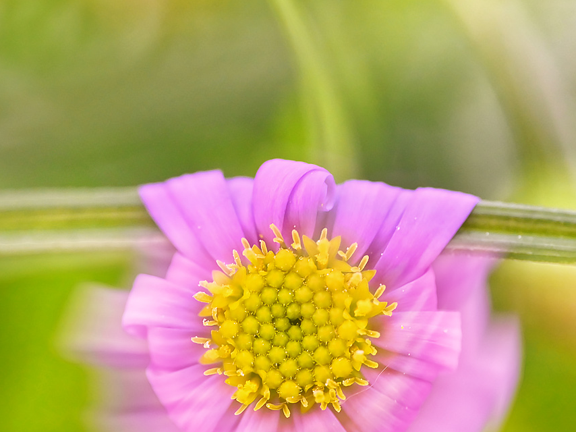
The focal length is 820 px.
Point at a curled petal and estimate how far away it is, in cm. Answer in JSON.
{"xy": [195, 215], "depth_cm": 3.6}
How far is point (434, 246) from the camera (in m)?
0.034
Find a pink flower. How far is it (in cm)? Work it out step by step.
Location: (302, 357)
Endpoints: (108, 392), (512, 322)
Size in the image = √((512 - 108)² + (392 - 322)²) = 410 px
Actual size ≈ 1.8 cm
Depth = focal length · actual size / size in the image = 820 · 1.8 / 410 = 3.6 cm
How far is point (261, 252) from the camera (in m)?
0.037
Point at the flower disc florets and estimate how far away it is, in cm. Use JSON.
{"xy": [290, 322], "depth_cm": 3.7}
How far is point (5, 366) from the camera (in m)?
0.055
